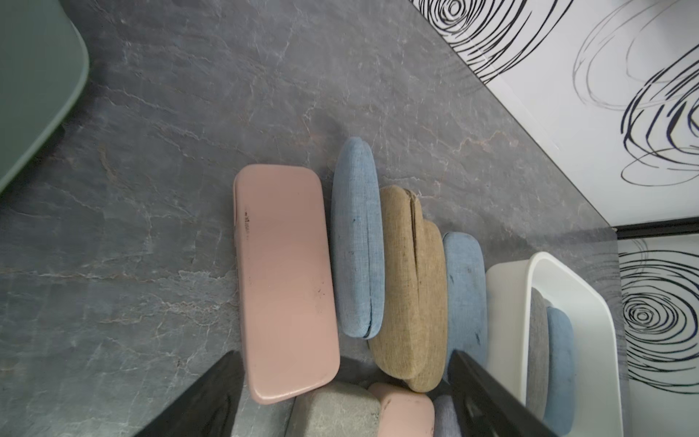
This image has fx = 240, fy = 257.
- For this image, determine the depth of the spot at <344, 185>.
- 19.8 centimetres
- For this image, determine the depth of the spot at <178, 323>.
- 17.4 centimetres
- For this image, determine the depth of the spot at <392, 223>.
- 21.5 centimetres
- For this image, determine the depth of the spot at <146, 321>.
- 16.5 centimetres
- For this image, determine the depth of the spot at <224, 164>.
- 20.5 centimetres
